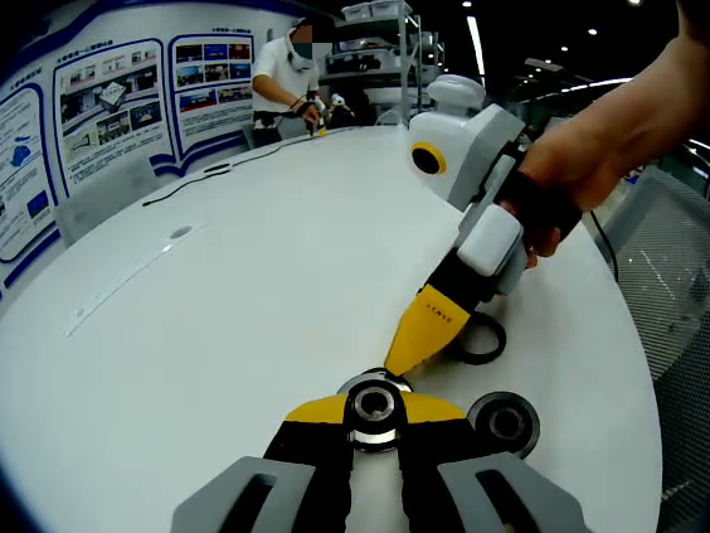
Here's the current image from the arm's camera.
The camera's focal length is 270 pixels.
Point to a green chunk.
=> I don't see a green chunk.
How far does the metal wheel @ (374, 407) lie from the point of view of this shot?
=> Somewhere near 4.8 inches.
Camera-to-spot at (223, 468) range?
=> Its depth is about 4.0 inches.
